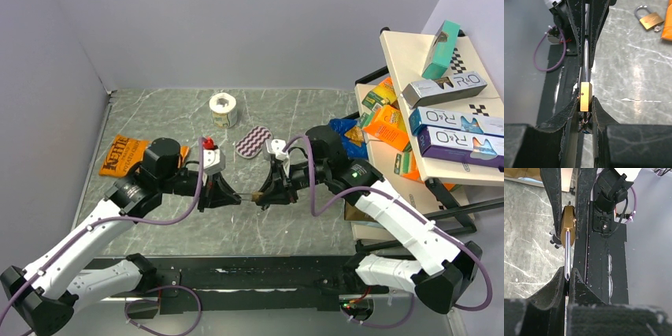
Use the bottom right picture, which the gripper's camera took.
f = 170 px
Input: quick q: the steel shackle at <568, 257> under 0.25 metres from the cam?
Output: yes
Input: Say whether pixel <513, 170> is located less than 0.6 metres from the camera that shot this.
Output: yes
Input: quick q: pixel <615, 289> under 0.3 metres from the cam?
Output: no
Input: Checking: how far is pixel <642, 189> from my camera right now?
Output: 0.655 metres
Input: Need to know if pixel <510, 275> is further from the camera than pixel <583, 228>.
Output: no
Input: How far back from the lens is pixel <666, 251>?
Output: 0.559 metres
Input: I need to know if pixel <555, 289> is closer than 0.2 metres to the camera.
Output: yes
